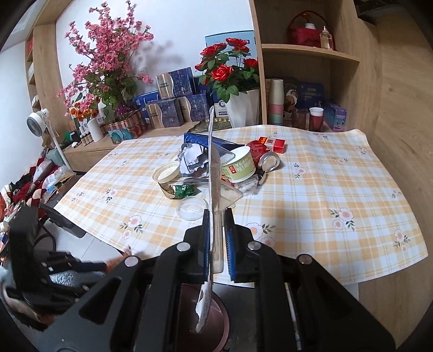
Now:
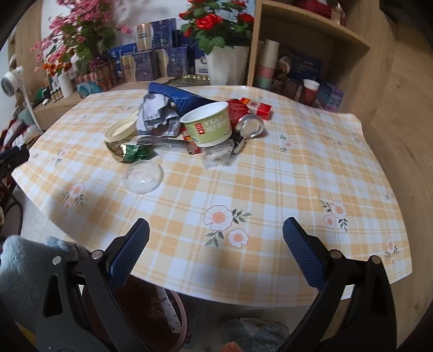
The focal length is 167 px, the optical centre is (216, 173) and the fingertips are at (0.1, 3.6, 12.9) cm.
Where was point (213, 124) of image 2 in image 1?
[241, 165]
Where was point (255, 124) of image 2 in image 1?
[273, 160]
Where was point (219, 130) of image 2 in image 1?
[246, 169]
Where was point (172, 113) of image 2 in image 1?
[208, 158]
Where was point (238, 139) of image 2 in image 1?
[261, 173]
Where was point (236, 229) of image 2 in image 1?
[266, 237]
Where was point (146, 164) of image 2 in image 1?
[194, 199]
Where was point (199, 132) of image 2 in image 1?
[232, 171]
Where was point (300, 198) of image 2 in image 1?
[312, 210]
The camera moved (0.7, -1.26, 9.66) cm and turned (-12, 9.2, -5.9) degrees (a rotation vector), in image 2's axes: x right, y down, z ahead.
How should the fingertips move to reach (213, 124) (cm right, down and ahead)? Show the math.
Match in image 1: (241, 165)
Lens distortion: small
With the camera's turn undone = (241, 165) rotated by (12, -9.2, 5.9) degrees = (217, 131)
Parallax in y = 131 - 124 = 7 px, too small to triangulate
Depth by eye ≈ 24.9 cm
Right of the camera ≈ -0.6 cm
Down from the camera ≈ -7.6 cm
Offset = (right, down, depth) - fingertips = (-0.6, -7.6, 24.9) - (0.1, 3.6, 12.9) = (-0.7, -11.2, 12.0) cm
Between the fingers? no
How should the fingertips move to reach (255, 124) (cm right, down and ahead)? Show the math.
Match in image 1: (273, 160)
Lens distortion: small
With the camera's turn undone = (273, 160) rotated by (12, -9.2, 5.9) degrees = (249, 130)
Parallax in x = 249 - 255 = -6 px, too small to triangulate
Depth by eye ≈ 31.6 cm
Right of the camera ≈ 7.7 cm
Down from the camera ≈ -9.7 cm
Offset = (right, down, depth) - fingertips = (7.7, -9.7, 31.6) - (0.1, 3.6, 12.9) = (7.6, -13.3, 18.7) cm
Between the fingers? no
